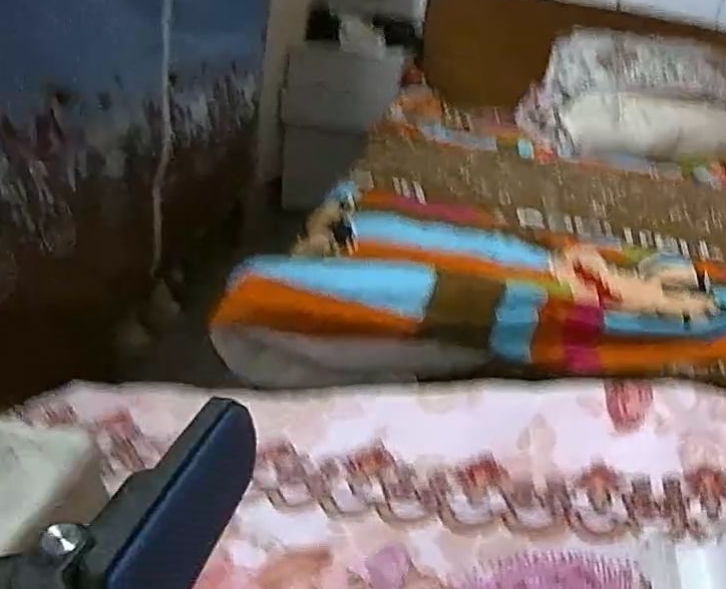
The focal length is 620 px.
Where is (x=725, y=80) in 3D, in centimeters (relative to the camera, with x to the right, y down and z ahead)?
(121.0, -72.7, 173.8)

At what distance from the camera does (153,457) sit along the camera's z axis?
0.282 m

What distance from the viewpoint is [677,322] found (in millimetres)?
637

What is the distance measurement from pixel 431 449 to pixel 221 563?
105mm

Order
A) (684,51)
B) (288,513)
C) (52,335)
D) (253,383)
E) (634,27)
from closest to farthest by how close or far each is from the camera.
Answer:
(288,513) < (253,383) < (52,335) < (684,51) < (634,27)

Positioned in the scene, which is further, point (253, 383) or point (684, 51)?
point (684, 51)

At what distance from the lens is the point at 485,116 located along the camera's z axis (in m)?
2.159

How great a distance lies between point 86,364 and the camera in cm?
99.2

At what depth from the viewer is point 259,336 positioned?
566 millimetres

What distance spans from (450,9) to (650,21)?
81.2 centimetres

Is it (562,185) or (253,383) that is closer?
(253,383)

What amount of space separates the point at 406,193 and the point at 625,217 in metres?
0.440

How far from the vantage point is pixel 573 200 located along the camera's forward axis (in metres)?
1.224

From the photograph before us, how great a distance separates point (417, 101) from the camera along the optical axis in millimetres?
2006

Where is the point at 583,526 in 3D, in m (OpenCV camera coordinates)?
(0.079, 0.090, 0.212)

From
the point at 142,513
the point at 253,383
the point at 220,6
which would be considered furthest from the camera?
the point at 220,6

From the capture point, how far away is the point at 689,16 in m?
2.108

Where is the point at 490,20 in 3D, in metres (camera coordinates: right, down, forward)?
(0.469, -1.074, 2.210)

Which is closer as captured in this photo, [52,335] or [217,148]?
[52,335]

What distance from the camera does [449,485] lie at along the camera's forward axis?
0.242 meters

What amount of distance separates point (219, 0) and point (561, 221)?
0.912 m

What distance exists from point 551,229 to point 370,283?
51.7cm

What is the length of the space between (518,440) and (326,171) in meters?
1.959
